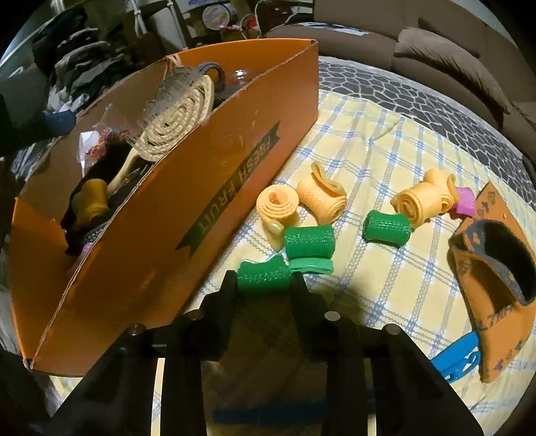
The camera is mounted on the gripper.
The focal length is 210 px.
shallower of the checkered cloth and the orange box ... the orange box
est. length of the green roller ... 0.030 m
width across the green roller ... 0.019 m
